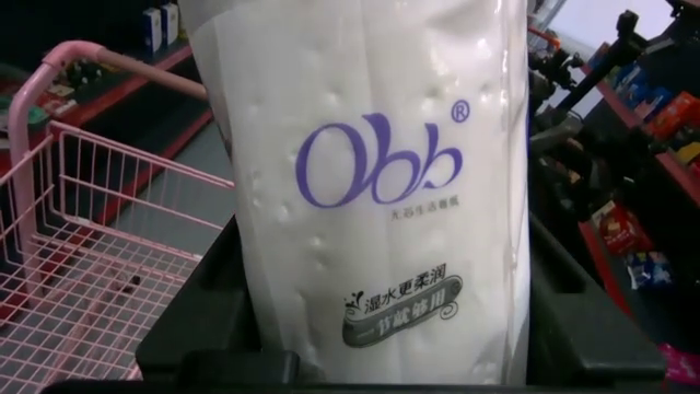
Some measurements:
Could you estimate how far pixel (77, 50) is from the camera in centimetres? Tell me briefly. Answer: The distance between the lens and pixel (77, 50) is 65 centimetres.
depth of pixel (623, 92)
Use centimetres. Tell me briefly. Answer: The z-distance from the camera to pixel (623, 92) is 189 centimetres.
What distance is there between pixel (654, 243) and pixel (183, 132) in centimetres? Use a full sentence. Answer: Measured in 3D, the distance from pixel (654, 243) to pixel (183, 132) is 207 centimetres.
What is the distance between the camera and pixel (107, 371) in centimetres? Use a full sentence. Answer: In this image, the depth of pixel (107, 371) is roughly 102 centimetres.
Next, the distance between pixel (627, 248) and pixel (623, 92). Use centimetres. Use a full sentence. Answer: The actual distance between pixel (627, 248) and pixel (623, 92) is close to 93 centimetres.
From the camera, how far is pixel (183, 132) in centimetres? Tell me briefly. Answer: The range from the camera to pixel (183, 132) is 157 centimetres.
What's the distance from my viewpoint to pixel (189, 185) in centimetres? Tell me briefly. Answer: The camera depth at pixel (189, 185) is 158 centimetres.
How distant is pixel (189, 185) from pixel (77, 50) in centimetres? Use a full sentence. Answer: The vector from pixel (77, 50) to pixel (189, 185) has a length of 97 centimetres.
